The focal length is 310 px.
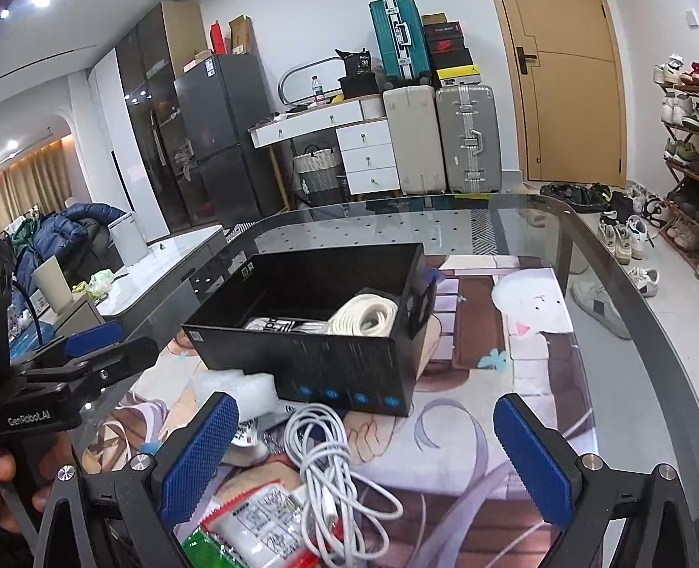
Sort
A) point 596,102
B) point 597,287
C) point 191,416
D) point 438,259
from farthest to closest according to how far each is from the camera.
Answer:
point 596,102 > point 438,259 > point 597,287 > point 191,416

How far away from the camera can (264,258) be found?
12.33 inches

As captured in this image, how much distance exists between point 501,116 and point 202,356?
7.761ft

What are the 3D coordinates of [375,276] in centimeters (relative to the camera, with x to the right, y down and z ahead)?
(2.3, -0.7, 28.1)

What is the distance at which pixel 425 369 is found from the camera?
0.756 ft

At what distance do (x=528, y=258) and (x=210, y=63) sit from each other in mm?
2456

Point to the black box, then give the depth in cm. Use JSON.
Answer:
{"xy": [311, 359], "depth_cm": 19.3}

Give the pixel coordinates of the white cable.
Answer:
(326, 476)

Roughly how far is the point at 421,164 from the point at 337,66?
1005 mm

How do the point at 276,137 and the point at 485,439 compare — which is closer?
the point at 485,439

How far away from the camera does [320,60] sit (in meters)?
1.898

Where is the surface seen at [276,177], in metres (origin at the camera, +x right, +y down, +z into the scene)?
(-0.589, -0.860, 2.366)

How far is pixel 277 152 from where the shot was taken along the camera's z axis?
225.9cm

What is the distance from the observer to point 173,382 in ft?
0.919

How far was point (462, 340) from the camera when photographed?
24.7cm

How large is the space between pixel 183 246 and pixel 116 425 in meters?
1.012

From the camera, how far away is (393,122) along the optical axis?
5.586 feet

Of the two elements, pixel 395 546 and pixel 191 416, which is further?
pixel 191 416

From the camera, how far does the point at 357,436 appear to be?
192 millimetres
